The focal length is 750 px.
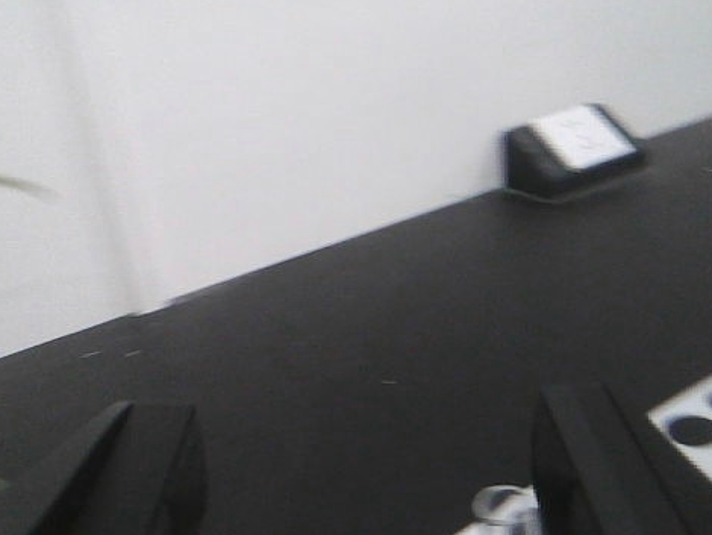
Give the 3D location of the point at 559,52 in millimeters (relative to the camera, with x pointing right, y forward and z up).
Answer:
(241, 879, 254)

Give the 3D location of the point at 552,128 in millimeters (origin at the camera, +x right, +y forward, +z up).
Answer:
(228, 863, 162)

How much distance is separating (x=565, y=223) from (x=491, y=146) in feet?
0.519

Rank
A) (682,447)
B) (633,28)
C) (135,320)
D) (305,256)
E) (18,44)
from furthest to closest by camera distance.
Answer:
(633,28)
(305,256)
(135,320)
(18,44)
(682,447)

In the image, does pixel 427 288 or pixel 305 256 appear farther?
pixel 305 256

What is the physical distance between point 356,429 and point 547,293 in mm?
228

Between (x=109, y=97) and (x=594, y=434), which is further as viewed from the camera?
(x=109, y=97)

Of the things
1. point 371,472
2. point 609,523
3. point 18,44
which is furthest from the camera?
point 18,44

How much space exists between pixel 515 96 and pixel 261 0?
32.9 cm

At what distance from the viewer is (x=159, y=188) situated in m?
0.696

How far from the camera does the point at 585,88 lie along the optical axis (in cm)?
91.6

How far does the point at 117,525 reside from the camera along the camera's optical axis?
9.0 centimetres

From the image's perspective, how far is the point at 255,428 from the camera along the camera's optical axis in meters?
0.512

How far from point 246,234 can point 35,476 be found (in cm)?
66.5

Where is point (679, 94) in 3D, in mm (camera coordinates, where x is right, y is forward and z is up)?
(434, 1000, 232)

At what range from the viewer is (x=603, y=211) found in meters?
0.777

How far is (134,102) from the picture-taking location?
0.662m

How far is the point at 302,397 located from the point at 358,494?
115 millimetres

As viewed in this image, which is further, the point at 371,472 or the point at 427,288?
the point at 427,288

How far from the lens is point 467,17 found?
2.639 ft

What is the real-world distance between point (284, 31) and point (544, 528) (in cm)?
66.3

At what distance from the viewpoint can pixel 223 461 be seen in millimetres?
483

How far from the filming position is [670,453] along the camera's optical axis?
0.095 meters
